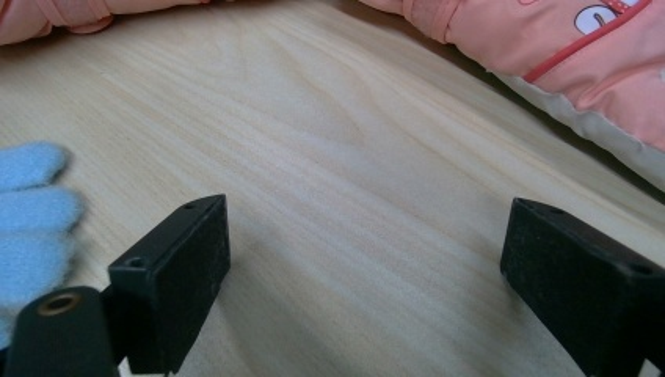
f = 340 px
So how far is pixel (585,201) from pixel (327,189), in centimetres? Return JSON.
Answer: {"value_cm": 8.7}
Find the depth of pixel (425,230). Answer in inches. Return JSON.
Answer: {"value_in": 4.3}
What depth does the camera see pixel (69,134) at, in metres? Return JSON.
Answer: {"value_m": 0.127}
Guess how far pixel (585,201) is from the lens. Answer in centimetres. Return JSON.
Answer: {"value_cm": 11.4}
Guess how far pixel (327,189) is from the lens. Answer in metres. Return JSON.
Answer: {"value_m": 0.115}
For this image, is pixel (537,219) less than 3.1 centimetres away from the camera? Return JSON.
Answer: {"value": false}
